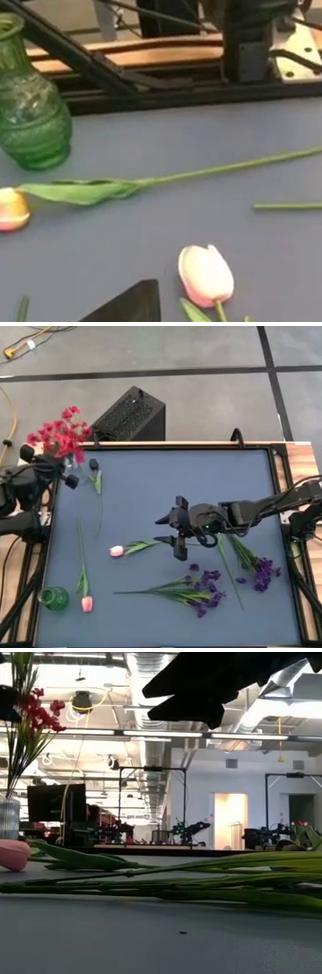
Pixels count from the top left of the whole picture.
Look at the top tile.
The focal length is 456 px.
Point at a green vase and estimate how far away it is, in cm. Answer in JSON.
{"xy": [23, 93], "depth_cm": 39.8}
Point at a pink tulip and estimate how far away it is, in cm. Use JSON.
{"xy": [207, 274], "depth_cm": 32.0}
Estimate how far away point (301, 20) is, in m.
0.53
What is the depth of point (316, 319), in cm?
31.7
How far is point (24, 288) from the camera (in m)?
0.35
